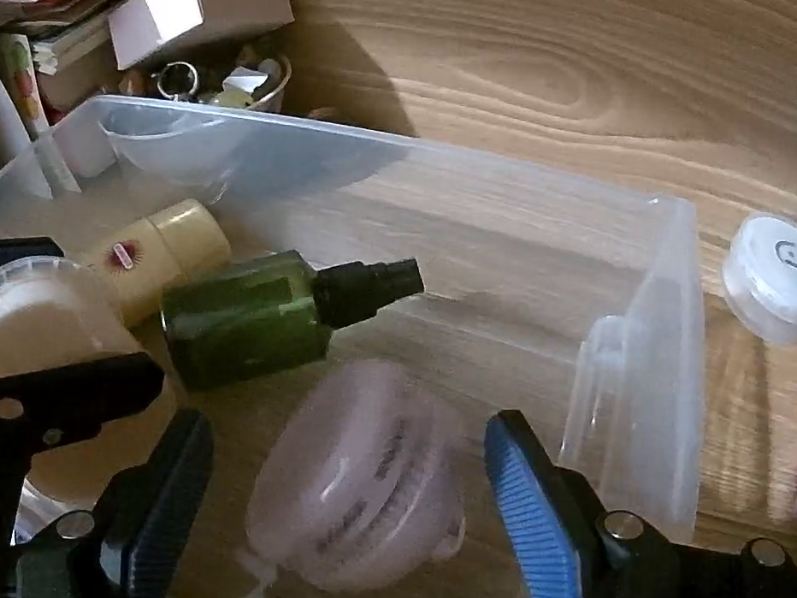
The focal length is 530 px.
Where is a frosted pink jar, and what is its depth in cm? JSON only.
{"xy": [355, 484], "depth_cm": 10.9}
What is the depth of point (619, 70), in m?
0.210
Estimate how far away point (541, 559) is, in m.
0.075
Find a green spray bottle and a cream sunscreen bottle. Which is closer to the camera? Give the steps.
Green spray bottle: at (261, 313), depth ≈ 17.6 cm
Cream sunscreen bottle: at (175, 245), depth ≈ 21.4 cm
Comparison: 17.6 < 21.4
Closer to the camera: green spray bottle
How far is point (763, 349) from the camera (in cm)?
19.2
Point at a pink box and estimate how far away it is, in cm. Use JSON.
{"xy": [201, 14], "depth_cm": 20.9}
